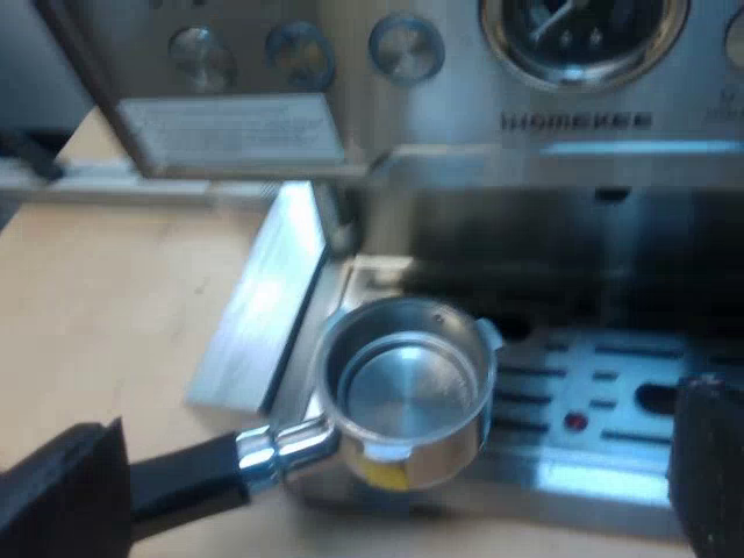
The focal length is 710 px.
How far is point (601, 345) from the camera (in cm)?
36.7
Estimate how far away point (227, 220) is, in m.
0.568
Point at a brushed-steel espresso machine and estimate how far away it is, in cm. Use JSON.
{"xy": [526, 163], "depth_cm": 20.9}
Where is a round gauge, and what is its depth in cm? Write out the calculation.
Position in the image: (564, 43)
Endpoints: (492, 44), (672, 44)
Span in the image = 672 − 492 = 180 px
Real span ≈ 4.3 cm
Depth = focal length × real span / span in the image = 710 × 4.3 / 180 = 17.0 cm
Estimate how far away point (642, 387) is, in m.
0.348
